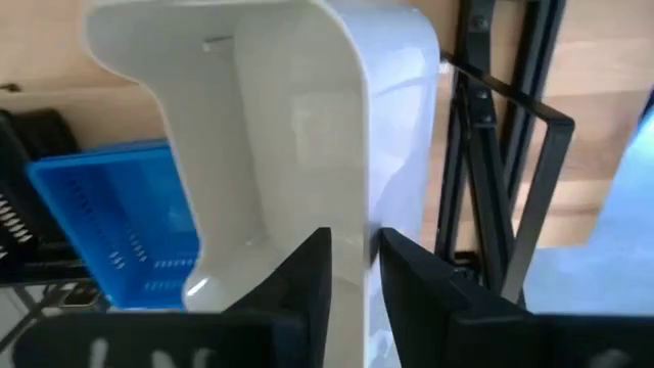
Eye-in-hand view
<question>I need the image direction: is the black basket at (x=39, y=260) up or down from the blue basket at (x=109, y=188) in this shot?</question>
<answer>Down.</answer>
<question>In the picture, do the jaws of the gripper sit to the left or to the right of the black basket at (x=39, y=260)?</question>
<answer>Right.</answer>
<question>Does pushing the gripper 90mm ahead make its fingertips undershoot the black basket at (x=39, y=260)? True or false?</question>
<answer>True.</answer>
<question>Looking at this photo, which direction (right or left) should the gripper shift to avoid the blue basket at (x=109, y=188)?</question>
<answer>Right.</answer>
